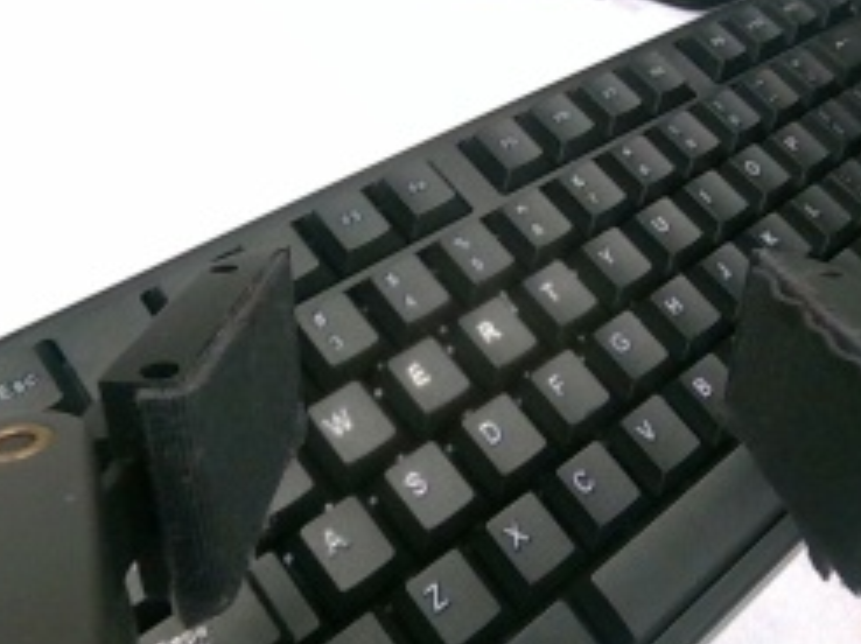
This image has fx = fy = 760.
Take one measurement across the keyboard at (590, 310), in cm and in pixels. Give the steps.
True span ≈ 13.4 cm
Opposite edges: (497, 110), (731, 612)
Apparent span = √((731 - 497)² + (612 - 110)²) = 554 px
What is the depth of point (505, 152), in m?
0.190
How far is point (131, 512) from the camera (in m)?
0.077
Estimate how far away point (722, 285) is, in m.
0.182
